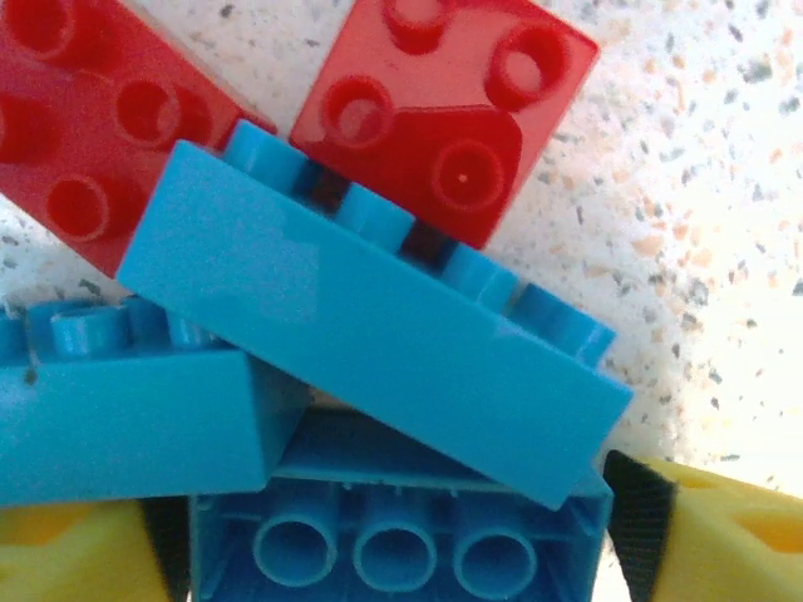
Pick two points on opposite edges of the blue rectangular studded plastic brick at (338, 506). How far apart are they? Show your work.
True size ≈ 6.7 cm
Endpoints: (191, 506), (610, 506)
Apparent size = 610 - 191 = 419 px
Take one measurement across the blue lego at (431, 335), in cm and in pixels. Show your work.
True size ≈ 6.2 cm
Endpoints: (157, 189), (608, 430)
Apparent size = √((608 - 157)² + (430 - 189)²) = 511 px
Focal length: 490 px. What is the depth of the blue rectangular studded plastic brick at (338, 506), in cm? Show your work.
Depth = focal length · true size / apparent size = 490 · 6.7 / 419 = 7.8 cm
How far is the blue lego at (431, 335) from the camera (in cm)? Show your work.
Depth = focal length · true size / apparent size = 490 · 6.2 / 511 = 5.9 cm
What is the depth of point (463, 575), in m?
0.08
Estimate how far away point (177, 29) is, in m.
0.08
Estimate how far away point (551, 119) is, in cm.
6.5
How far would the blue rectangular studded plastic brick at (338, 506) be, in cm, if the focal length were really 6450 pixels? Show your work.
Depth = focal length · true size / apparent size = 6450 · 6.7 / 419 = 103.1 cm
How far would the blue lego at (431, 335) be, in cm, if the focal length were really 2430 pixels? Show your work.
Depth = focal length · true size / apparent size = 2430 · 6.2 / 511 = 29.5 cm
